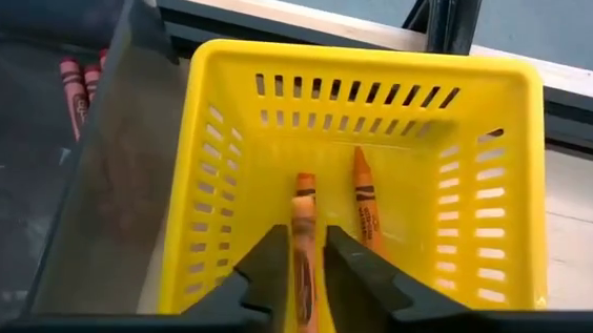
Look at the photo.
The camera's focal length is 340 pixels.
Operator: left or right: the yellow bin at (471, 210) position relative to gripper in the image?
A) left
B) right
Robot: B
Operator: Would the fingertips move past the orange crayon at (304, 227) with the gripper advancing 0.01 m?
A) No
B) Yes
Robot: A
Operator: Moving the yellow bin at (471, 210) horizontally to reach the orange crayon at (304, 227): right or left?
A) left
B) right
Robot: A
